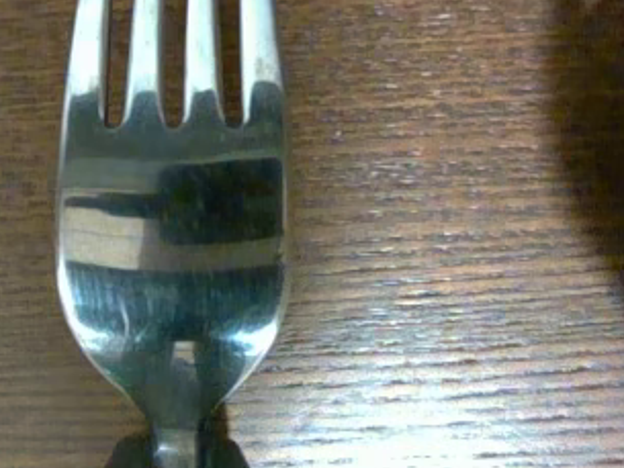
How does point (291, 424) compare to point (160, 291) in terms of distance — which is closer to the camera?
point (160, 291)

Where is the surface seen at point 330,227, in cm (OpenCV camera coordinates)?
(0.2, -0.1, 9.4)

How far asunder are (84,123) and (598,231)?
7.2 centimetres

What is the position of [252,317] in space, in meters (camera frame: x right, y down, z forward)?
(-0.007, 0.010, 0.082)

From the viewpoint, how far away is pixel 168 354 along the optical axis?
7.9 centimetres

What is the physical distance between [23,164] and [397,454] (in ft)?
0.225

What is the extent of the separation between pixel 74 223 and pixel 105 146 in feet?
0.034

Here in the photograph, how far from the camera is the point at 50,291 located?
0.089m

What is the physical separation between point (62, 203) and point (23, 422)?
3.7 centimetres

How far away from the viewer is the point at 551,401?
10.5 cm

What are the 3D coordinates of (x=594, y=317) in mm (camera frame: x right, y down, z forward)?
(39, 12, 104)

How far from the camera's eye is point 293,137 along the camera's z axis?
0.296 ft

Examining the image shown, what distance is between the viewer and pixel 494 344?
102mm

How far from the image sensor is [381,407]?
0.101m

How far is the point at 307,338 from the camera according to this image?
0.318ft

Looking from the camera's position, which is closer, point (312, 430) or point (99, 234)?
point (99, 234)

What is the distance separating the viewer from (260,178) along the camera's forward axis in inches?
3.21

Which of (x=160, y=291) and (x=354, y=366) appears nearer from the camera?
(x=160, y=291)

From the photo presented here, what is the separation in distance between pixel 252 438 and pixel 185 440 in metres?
0.018

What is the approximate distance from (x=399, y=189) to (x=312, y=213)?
0.49 inches

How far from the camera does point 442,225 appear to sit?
0.097 metres
